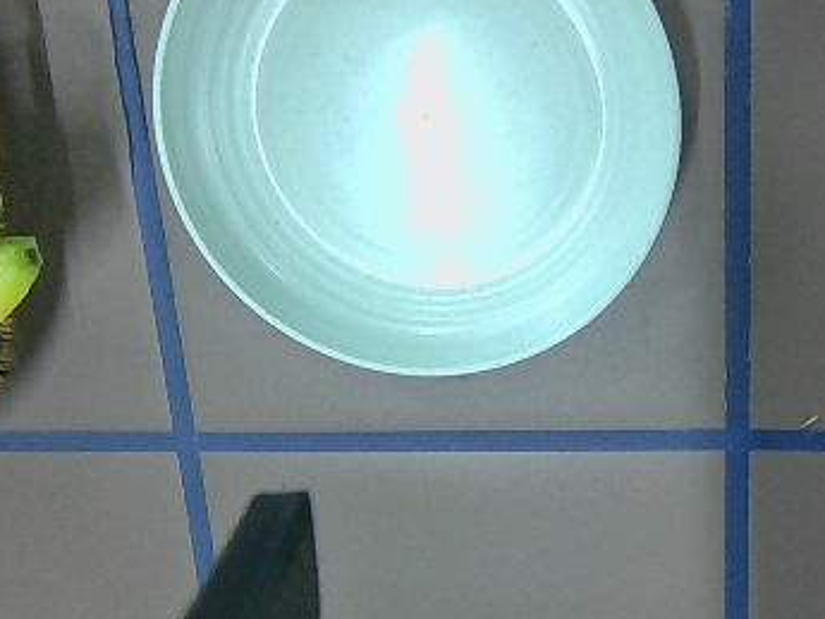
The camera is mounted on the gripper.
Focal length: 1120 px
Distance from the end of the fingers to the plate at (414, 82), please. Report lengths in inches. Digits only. 11.6
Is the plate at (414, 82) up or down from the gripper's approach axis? up
